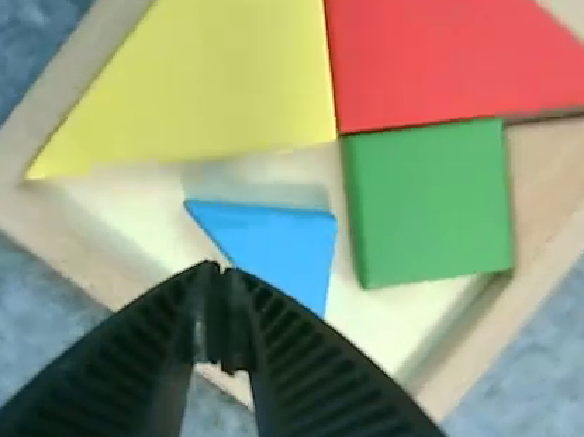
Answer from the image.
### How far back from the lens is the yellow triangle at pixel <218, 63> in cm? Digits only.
13.5

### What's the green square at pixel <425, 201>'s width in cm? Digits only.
3.5

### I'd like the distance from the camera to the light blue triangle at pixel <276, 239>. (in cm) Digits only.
14.4

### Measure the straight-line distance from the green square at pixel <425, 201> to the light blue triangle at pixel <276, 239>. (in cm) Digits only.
3.4

